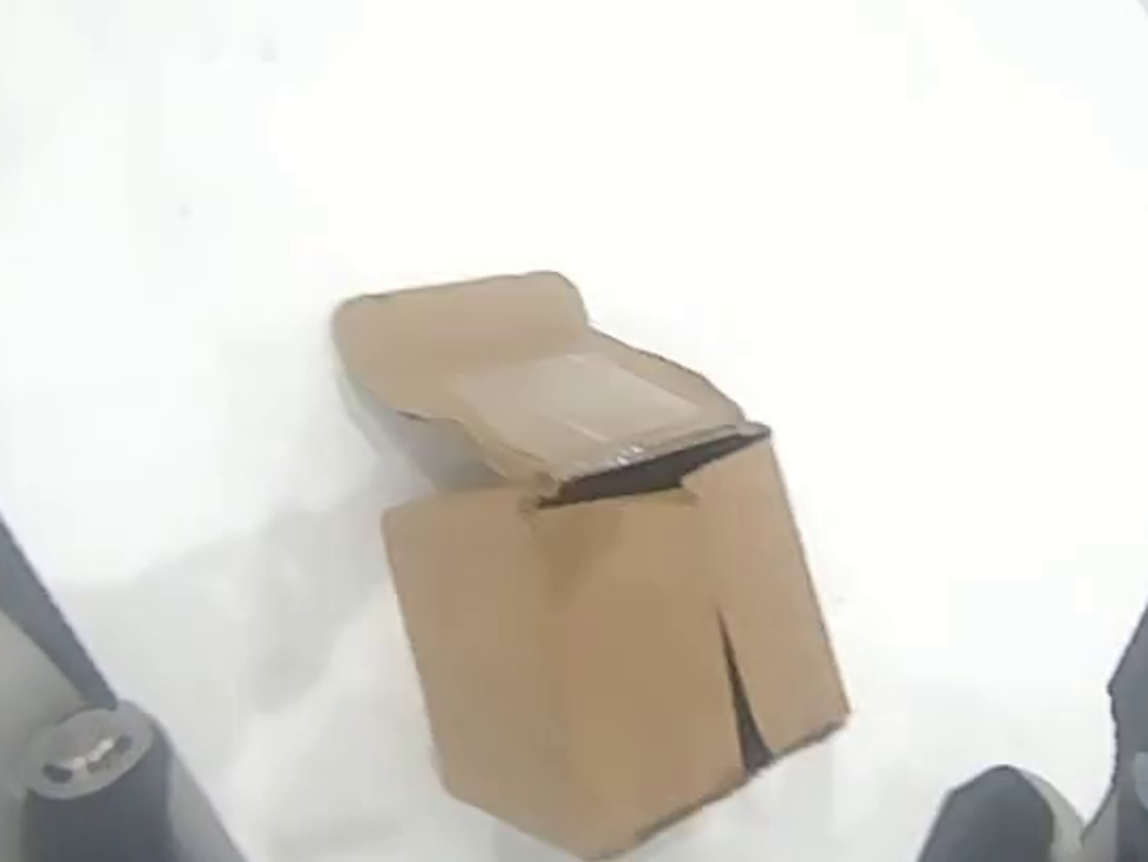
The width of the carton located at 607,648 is 0.10 m.
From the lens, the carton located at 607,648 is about 0.22 m away.
